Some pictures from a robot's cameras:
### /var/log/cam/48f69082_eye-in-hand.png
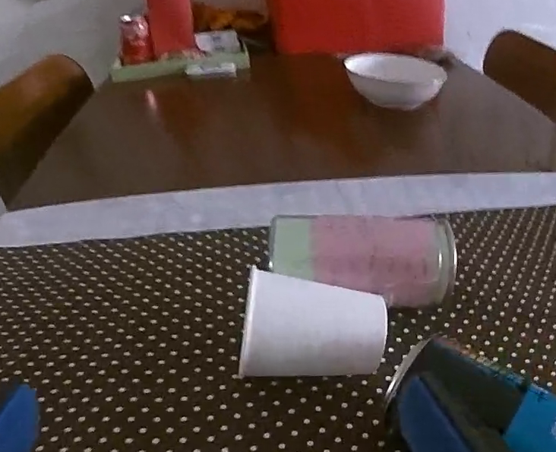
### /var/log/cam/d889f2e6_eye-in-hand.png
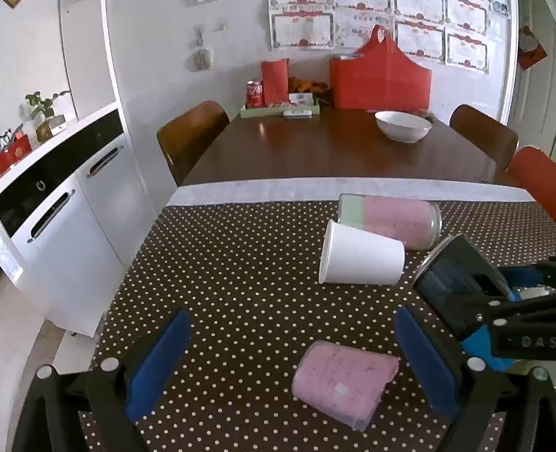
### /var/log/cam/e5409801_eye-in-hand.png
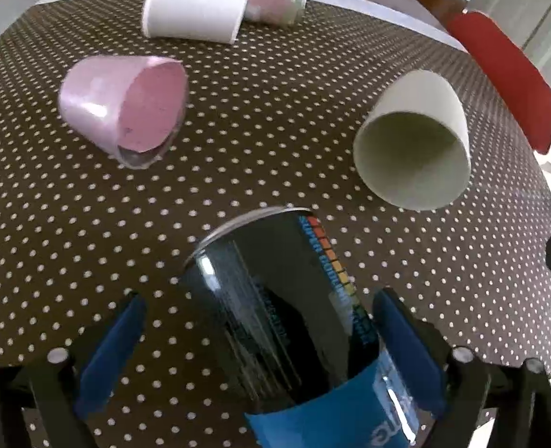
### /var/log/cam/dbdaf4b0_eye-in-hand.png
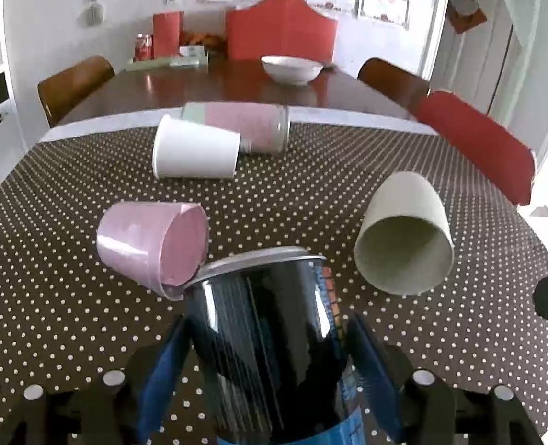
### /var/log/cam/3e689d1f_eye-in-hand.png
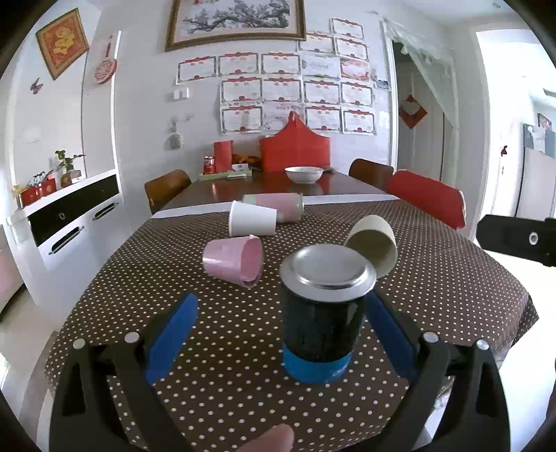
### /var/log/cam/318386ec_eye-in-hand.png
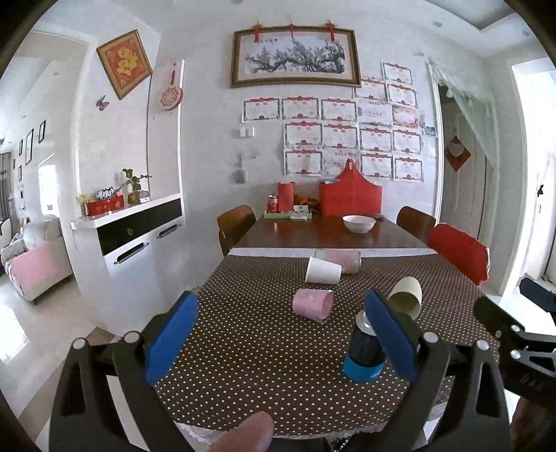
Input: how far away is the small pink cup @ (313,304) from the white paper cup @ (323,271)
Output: 15.2 cm
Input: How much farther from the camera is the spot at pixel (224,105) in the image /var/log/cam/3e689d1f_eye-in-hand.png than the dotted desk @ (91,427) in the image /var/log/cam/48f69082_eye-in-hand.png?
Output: 91.8 cm
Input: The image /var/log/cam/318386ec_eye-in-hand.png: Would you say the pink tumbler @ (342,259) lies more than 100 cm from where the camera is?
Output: No
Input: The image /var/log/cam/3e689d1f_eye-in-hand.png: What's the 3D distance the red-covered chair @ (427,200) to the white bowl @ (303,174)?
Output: 51.3 cm
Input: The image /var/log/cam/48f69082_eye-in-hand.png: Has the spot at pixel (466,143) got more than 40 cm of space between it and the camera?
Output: Yes
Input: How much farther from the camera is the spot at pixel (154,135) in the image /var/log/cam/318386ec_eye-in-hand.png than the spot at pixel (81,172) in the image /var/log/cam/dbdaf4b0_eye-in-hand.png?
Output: 112.1 cm
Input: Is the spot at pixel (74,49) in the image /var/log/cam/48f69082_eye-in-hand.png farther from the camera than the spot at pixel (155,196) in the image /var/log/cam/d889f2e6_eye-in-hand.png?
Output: No
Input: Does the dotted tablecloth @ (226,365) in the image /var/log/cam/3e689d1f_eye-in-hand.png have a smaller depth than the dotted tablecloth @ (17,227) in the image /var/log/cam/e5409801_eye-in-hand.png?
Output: No
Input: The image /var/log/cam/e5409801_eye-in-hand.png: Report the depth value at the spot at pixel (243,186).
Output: 18.5 cm
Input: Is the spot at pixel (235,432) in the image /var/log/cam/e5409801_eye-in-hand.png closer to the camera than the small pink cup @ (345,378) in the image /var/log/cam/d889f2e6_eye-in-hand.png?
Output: Yes
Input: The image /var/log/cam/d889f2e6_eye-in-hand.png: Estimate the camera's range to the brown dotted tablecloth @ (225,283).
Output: 31.7 cm
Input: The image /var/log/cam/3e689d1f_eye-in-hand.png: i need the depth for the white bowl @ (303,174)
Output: 85.4 cm
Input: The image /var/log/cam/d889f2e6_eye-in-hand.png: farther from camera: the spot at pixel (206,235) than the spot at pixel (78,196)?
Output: No
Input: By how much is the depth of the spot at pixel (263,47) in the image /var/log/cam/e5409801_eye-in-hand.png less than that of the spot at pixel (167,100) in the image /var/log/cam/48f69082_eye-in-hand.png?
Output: 53.0 cm
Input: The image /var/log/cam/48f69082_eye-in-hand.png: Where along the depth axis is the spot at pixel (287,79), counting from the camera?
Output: 85.0 cm
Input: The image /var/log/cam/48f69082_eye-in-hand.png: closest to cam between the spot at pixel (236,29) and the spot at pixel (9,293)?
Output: The spot at pixel (9,293)
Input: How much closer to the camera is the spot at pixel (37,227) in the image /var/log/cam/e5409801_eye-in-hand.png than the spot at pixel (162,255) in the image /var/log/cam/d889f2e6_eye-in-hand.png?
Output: 22.1 cm
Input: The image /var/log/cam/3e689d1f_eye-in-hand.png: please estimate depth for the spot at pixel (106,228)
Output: 108.1 cm
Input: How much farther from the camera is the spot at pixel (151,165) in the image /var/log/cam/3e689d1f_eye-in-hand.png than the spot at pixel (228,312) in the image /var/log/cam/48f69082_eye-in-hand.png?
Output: 90.2 cm
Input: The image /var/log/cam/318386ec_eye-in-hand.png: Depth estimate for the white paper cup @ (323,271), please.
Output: 53.5 cm
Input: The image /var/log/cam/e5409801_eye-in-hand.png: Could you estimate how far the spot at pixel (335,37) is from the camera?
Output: 29.8 cm
